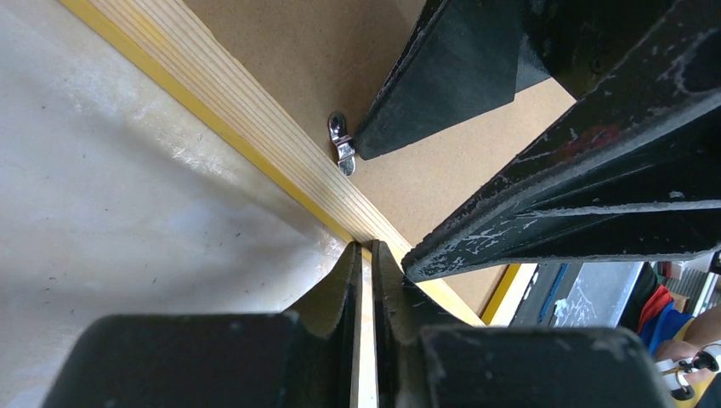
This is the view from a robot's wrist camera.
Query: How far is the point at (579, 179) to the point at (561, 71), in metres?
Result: Approximately 0.070 m.
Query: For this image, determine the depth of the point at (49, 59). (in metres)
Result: 0.083 m or so.
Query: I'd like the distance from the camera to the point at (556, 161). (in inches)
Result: The depth is 2.8 in.
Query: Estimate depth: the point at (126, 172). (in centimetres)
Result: Close to 10.0 cm.
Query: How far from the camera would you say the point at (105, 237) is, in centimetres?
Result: Roughly 10.0 cm from the viewpoint.
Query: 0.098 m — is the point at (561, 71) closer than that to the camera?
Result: No
